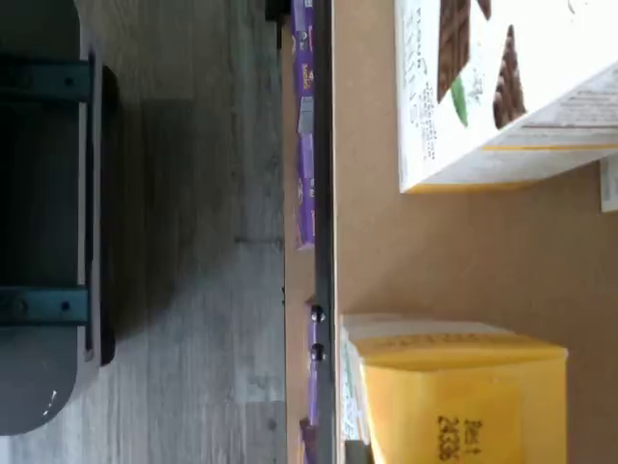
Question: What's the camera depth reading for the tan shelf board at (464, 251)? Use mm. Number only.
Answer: 262

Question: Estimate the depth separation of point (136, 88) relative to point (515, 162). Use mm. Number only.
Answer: 781

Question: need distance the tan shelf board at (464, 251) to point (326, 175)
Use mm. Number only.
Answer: 74

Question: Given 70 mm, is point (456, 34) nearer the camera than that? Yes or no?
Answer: no

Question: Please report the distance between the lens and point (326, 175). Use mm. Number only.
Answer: 280

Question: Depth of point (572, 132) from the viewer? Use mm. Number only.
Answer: 152

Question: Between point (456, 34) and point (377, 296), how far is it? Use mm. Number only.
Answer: 120

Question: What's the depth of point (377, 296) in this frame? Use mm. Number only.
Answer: 257

